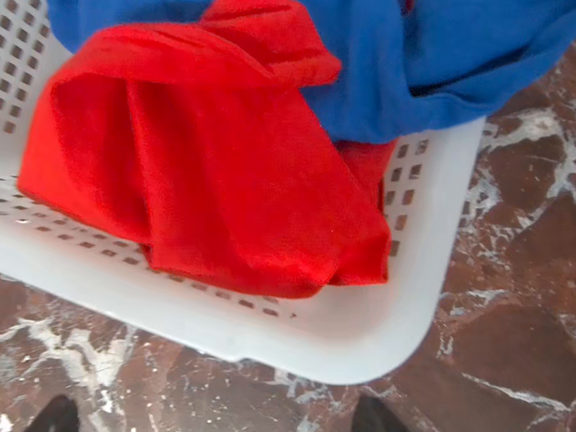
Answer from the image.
distance from camera to the point at (x=388, y=77), in centimeters? Use a full sentence.
From the lens, the point at (x=388, y=77) is about 17.4 cm away.

distance from camera to the point at (x=137, y=315), in centimeters? Use a full sentence.
From the lens, the point at (x=137, y=315) is about 16.3 cm away.

distance from camera to the point at (x=56, y=12), in centimeters? Use a full sentence.
From the lens, the point at (x=56, y=12) is about 22.2 cm away.

distance from camera to the point at (x=297, y=382), in centimeters? Use a full sentence.
From the lens, the point at (x=297, y=382) is about 27.3 cm away.

distance from camera to the point at (x=509, y=126), in centimeters? Use a full sentence.
From the lens, the point at (x=509, y=126) is about 29.3 cm away.

